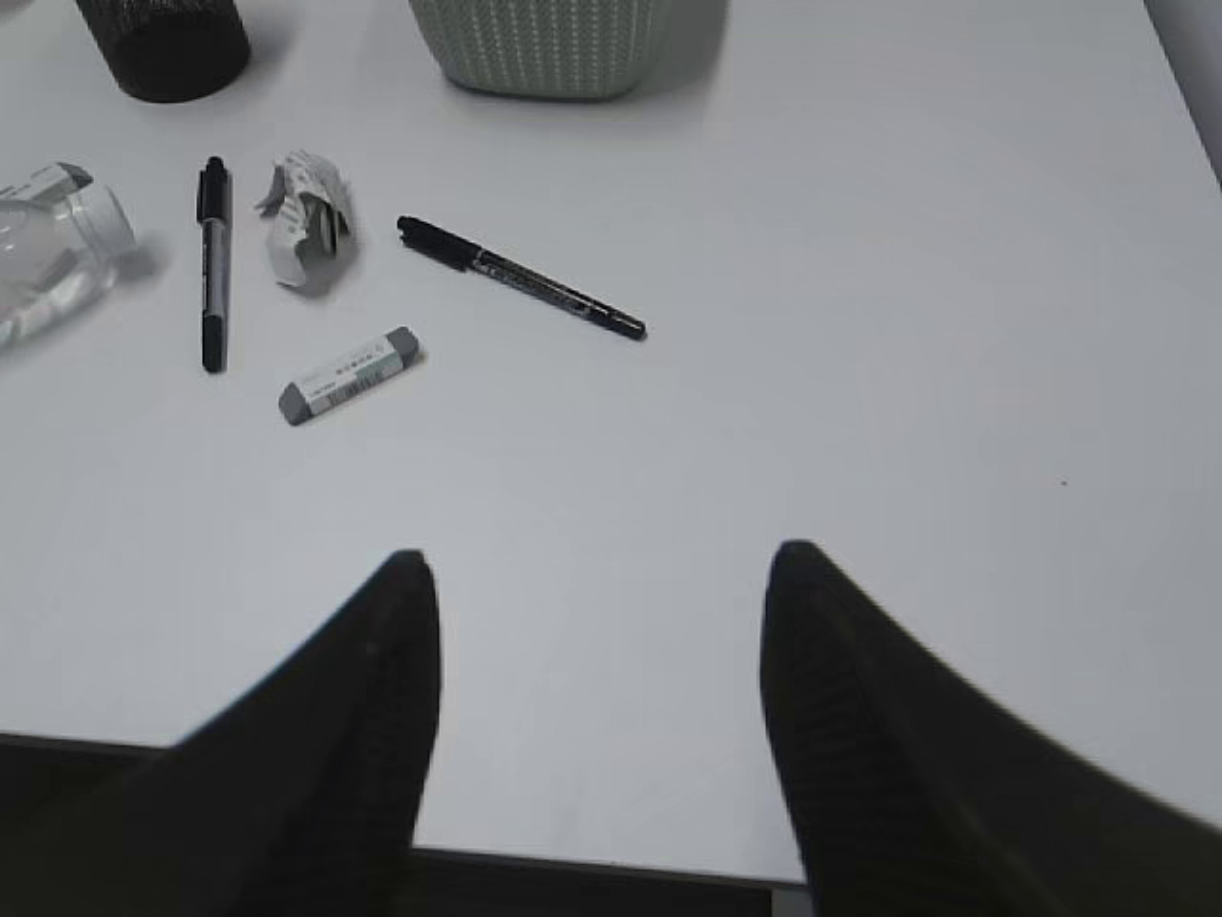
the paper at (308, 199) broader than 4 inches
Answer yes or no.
No.
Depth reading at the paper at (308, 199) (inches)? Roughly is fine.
17 inches.
